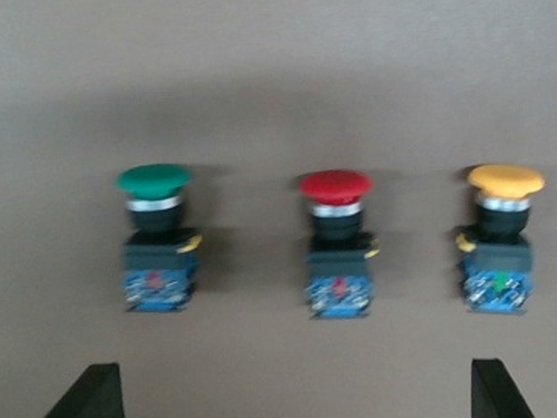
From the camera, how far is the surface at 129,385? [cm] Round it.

Depth: 39cm.

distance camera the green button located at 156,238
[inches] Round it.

It's 13in away.

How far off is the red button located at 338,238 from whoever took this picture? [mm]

Its depth is about 326mm.

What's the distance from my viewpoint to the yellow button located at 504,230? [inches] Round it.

I'd estimate 12in.

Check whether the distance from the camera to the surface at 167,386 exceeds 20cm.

Yes.

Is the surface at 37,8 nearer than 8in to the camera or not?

No.

